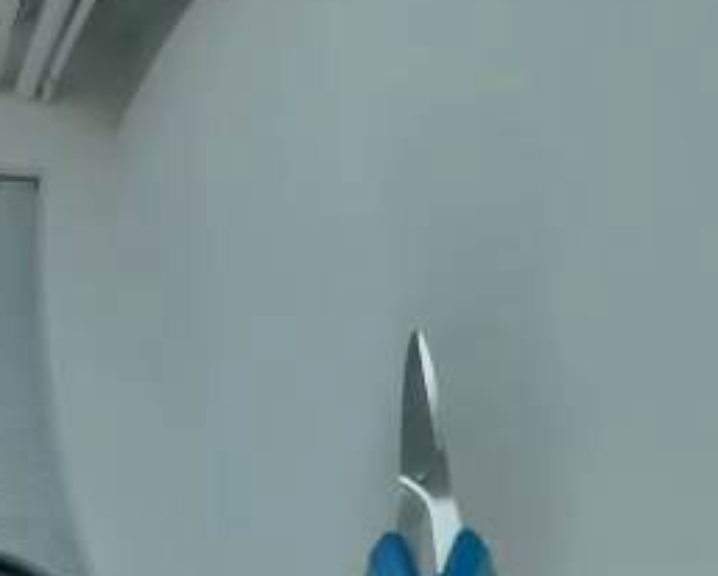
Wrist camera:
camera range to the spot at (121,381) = 1236mm
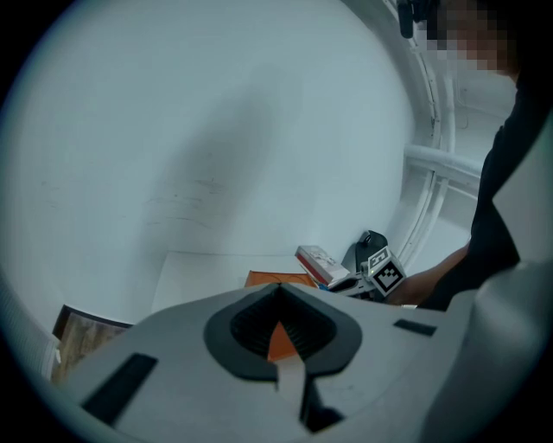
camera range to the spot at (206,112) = 312mm
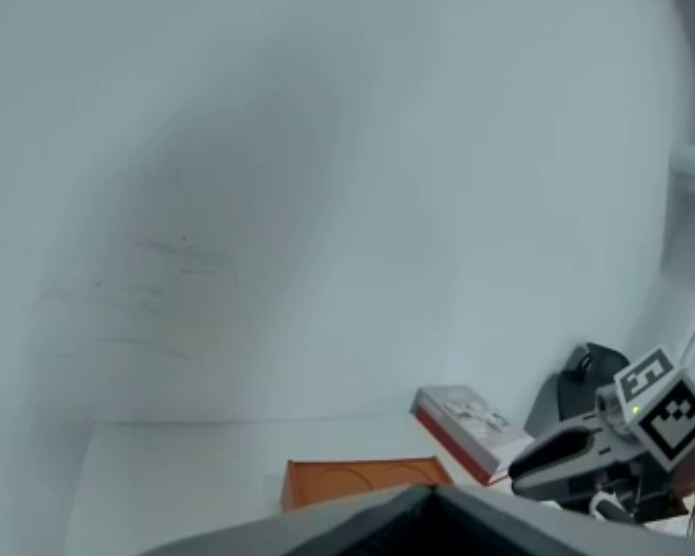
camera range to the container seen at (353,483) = 366mm
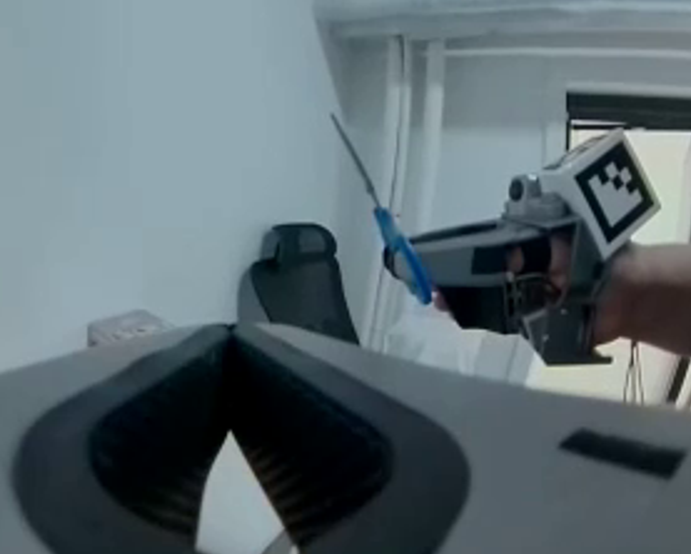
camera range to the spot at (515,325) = 304mm
